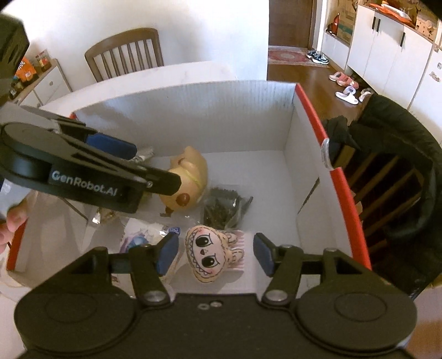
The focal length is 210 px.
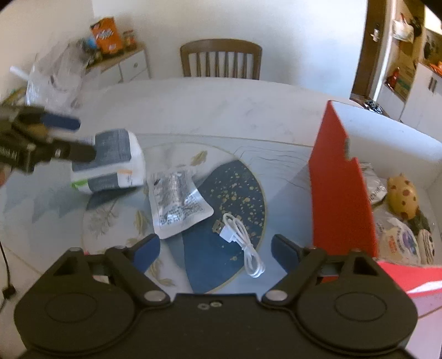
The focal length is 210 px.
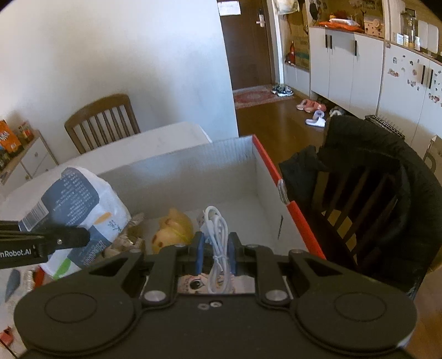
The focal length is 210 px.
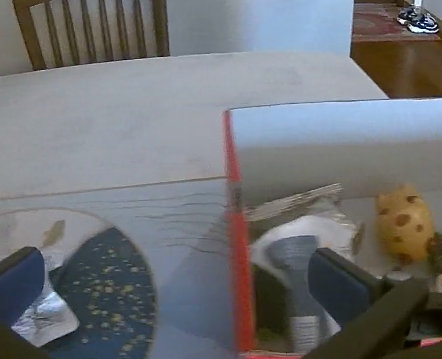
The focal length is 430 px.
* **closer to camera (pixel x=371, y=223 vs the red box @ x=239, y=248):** red box @ x=239, y=248
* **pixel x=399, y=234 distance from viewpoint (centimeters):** 30.9
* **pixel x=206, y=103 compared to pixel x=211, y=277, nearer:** pixel x=211, y=277
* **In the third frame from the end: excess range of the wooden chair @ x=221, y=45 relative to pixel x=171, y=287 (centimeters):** 73.9
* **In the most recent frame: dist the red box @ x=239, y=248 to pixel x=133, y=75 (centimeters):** 44.1
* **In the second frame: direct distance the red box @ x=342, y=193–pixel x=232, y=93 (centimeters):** 39.0
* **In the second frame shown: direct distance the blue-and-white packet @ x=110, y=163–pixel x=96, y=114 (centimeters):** 29.5
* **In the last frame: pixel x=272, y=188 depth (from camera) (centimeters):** 38.4
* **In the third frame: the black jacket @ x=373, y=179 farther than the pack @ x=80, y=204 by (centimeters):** 24.3
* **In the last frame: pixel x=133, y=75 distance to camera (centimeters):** 61.5
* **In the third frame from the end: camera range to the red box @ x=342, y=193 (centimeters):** 15.4
